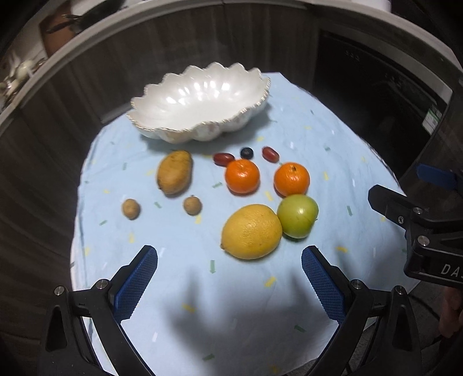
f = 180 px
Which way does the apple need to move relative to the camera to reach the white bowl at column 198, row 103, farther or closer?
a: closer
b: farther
b
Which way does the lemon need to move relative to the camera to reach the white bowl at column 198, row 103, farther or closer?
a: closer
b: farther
b
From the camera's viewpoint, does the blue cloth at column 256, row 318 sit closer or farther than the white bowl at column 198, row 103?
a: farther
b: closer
b
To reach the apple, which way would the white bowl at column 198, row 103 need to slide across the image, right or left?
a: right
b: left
a
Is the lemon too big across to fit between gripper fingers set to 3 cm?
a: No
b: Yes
b
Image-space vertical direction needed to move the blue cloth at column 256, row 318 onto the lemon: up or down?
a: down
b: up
b
